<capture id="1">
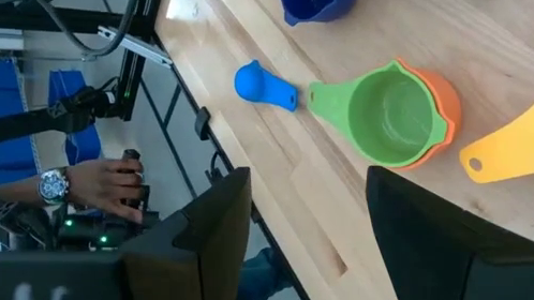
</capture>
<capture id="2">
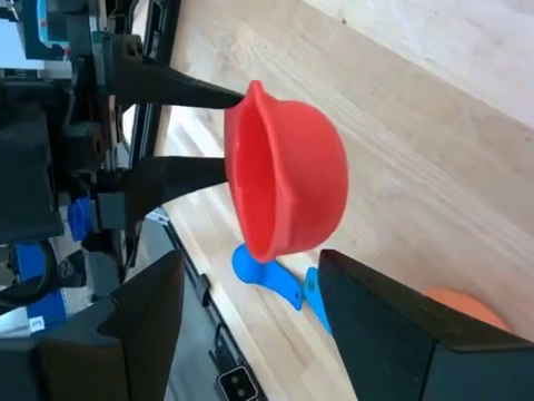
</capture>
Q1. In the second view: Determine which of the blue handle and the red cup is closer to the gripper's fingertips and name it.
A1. red cup

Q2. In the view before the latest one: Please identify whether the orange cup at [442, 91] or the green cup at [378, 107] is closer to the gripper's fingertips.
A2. orange cup

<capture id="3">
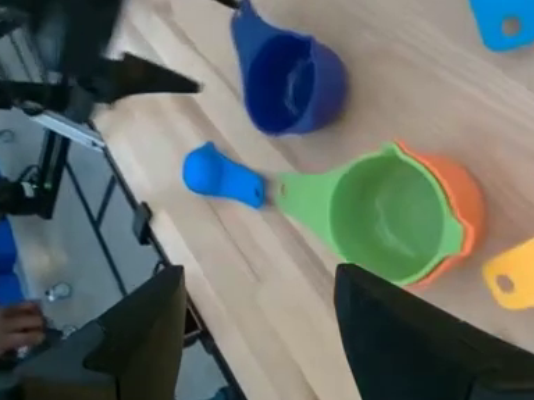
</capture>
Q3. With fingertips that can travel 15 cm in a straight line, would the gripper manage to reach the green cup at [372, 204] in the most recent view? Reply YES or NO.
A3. NO.

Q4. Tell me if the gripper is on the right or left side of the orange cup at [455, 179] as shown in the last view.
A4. left

